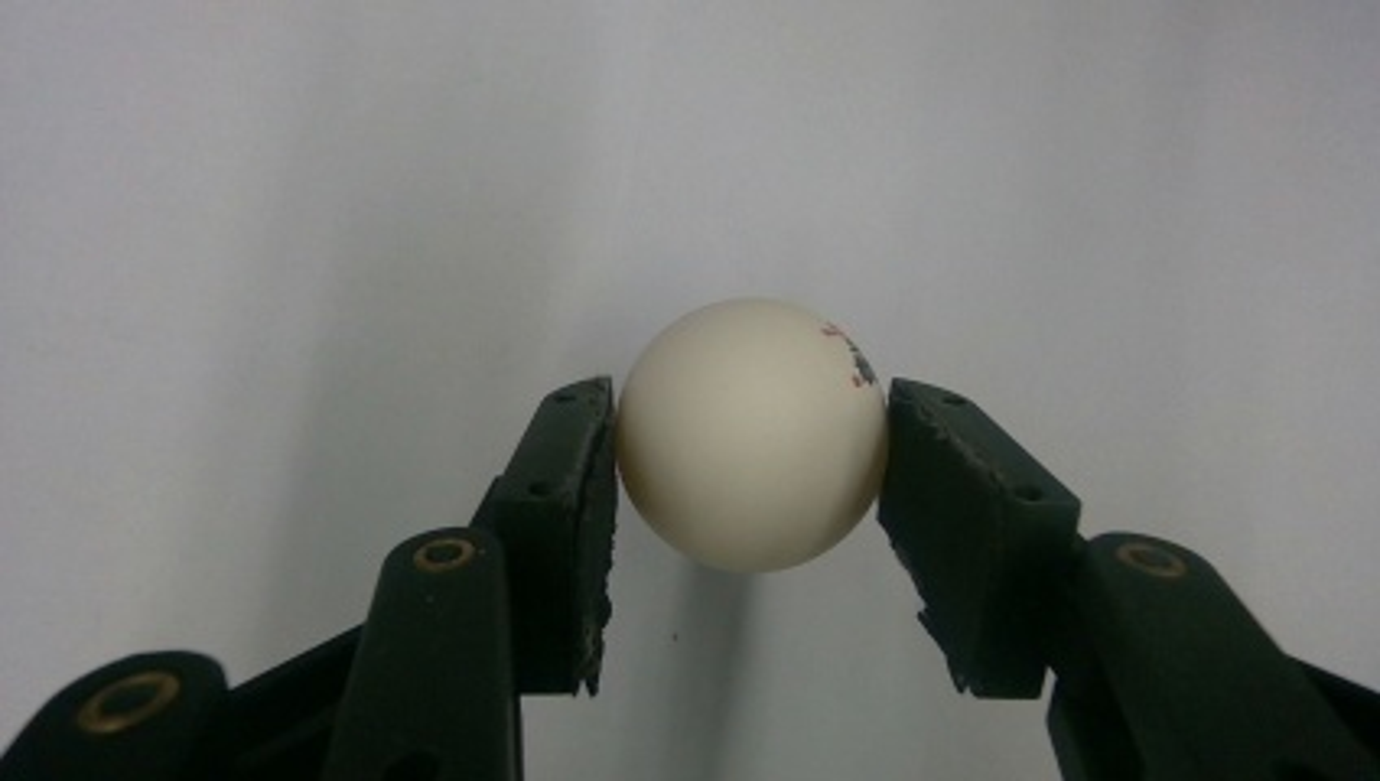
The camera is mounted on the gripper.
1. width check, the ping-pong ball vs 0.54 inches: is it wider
yes
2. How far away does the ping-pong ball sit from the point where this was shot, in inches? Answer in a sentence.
Measured from the camera, the ping-pong ball is 3.1 inches away.
